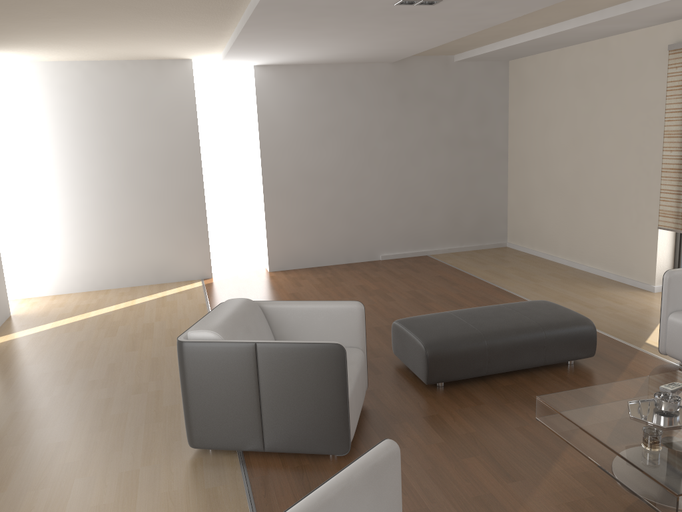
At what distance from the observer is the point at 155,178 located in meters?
6.92

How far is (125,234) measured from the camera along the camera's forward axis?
22.8 feet

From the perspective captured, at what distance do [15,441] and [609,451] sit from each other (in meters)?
3.20

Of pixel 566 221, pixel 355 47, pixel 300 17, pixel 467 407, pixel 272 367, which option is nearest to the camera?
pixel 272 367

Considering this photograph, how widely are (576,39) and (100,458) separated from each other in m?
5.79

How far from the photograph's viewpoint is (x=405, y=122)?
7.62 m

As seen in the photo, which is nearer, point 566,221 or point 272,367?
point 272,367

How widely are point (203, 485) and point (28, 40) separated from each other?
167 inches

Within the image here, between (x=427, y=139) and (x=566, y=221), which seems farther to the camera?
(x=427, y=139)

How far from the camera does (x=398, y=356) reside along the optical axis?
168 inches

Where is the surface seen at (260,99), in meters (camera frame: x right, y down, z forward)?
(-0.96, -1.88, 7.08)

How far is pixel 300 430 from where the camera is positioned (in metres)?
3.04

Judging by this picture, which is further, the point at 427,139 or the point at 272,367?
the point at 427,139

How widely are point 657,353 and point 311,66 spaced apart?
4.94m

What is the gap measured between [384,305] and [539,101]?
3.48 meters

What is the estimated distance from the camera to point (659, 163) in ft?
18.4

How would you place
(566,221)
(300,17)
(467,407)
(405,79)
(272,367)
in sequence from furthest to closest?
1. (405,79)
2. (566,221)
3. (300,17)
4. (467,407)
5. (272,367)

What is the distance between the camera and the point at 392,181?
25.3 ft

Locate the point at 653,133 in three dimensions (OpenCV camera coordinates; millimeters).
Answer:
(2977, -1164, 5624)

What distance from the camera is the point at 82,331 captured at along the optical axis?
5451mm

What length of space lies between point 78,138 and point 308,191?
271 centimetres

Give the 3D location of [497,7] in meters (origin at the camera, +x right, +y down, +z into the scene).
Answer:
(1.13, -1.80, 4.26)

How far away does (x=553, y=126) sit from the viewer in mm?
7076
